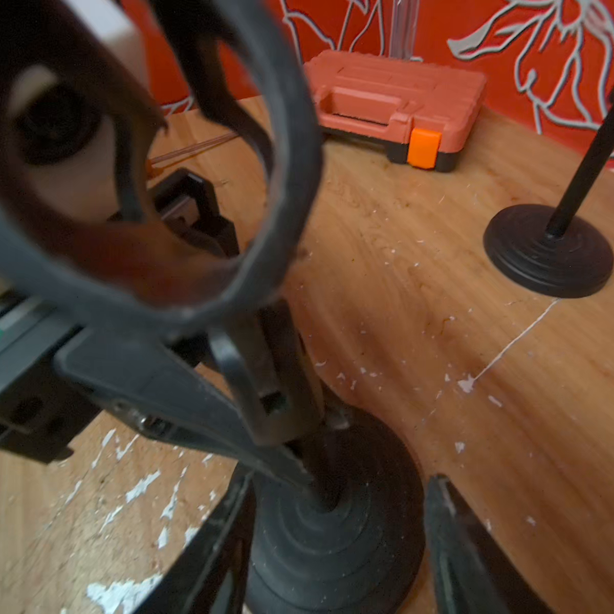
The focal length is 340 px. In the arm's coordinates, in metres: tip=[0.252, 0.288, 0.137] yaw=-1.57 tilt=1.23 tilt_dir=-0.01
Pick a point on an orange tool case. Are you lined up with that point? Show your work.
Orange tool case: pixel (408, 105)
Going straight down, the gripper lands at: (338, 566)
Offset right in the image ≈ 0.080 m
Offset up in the image ≈ 0.424 m
Image right, in the arm's axes = (cos(yaw), sin(yaw)) = (cos(-1.57), sin(-1.57)) = (0.001, -1.000)
Image up, in the arm's axes = (-sin(yaw), cos(yaw)) = (1.000, 0.001)
Move = offset right × image right + offset up × image up = 0.080 × (0.001, -1.000) + 0.424 × (1.000, 0.001) = (0.424, -0.080) m
Goal = tip + move = (0.252, 0.288) + (0.424, -0.080) = (0.676, 0.208) m
Length of the move = √(0.424² + (-0.080)²) = 0.431 m
Lined up (within 0.02 m)? 0.431 ≥ 0.02, so no
